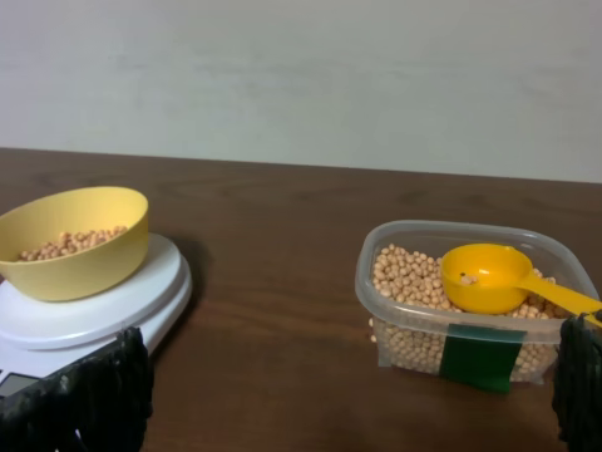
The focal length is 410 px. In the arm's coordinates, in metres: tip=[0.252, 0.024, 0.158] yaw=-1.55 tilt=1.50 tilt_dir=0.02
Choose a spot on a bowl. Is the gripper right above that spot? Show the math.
Bowl: pixel (77, 275)
Where the gripper would land: below the picture
Error right in the picture ≈ -0.190 m
Error up in the picture ≈ 0.162 m
Picture right, in the arm's axes = (cos(yaw), sin(yaw)) = (cos(-1.55), sin(-1.55)) = (0.021, -1.000)
Picture up, in the arm's axes = (-sin(yaw), cos(yaw)) = (1.000, 0.021)
Move = error right × picture right + error up × picture up = -0.190 × (0.021, -1.000) + 0.162 × (1.000, 0.021) = (0.158, 0.193) m
Target = tip + move = (0.252, 0.024) + (0.158, 0.193) = (0.410, 0.217) m
Length of the move = √(0.158² + 0.193²) = 0.249 m
Lined up (within 0.02 m)? 0.249 ≥ 0.02, so no
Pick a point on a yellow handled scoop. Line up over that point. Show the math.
Yellow handled scoop: pixel (489, 276)
Where the gripper would land: below the picture
Error right in the picture ≈ 0.108 m
Error up in the picture ≈ 0.189 m
Picture right, in the arm's axes = (cos(yaw), sin(yaw)) = (cos(-1.55), sin(-1.55)) = (0.021, -1.000)
Picture up, in the arm's axes = (-sin(yaw), cos(yaw)) = (1.000, 0.021)
Move = error right × picture right + error up × picture up = 0.108 × (0.021, -1.000) + 0.189 × (1.000, 0.021) = (0.191, -0.104) m
Target = tip + move = (0.252, 0.024) + (0.191, -0.104) = (0.443, -0.080) m
Length of the move = √(0.191² + (-0.104)²) = 0.217 m
Lined up before moving (within 0.02 m)? 0.217 ≥ 0.02, so no
